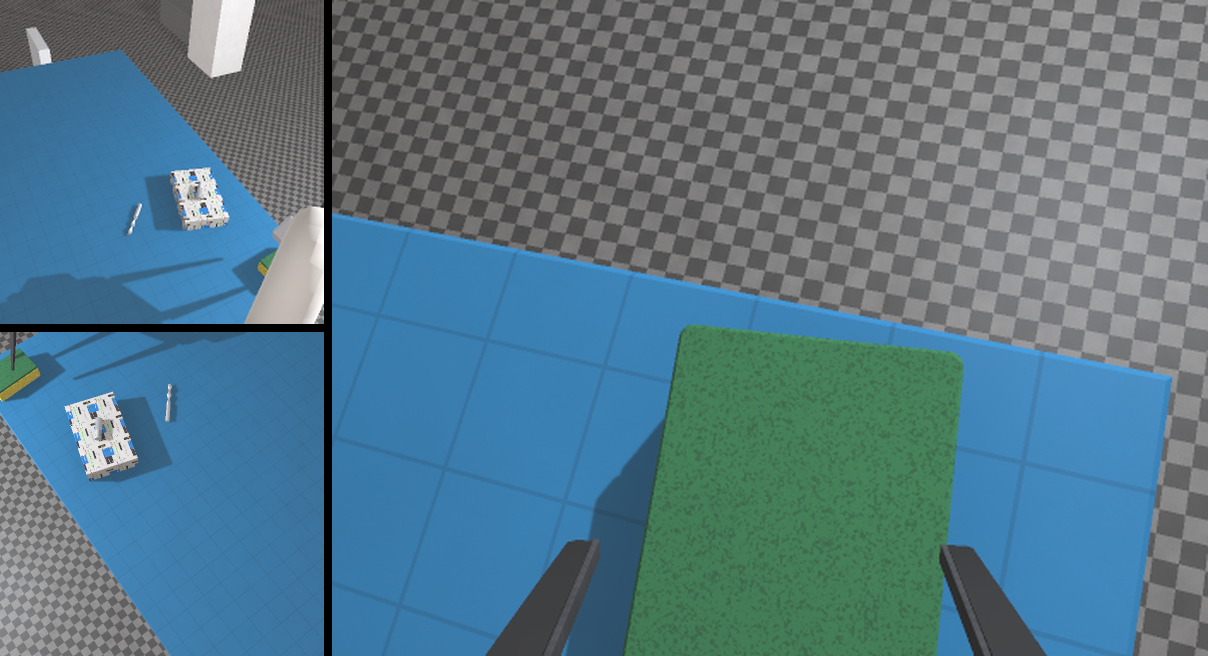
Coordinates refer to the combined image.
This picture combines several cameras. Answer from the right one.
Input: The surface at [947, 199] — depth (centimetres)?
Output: Approximately 108.8cm.
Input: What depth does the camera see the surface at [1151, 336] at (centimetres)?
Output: Approximately 99.2cm.
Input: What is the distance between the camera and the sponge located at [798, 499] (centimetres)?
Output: Approximately 17.9cm.
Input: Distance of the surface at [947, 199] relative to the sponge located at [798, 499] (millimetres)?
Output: Approximately 971mm.
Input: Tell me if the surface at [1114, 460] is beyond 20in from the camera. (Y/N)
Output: N.
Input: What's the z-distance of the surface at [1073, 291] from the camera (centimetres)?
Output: Approximately 102.4cm.
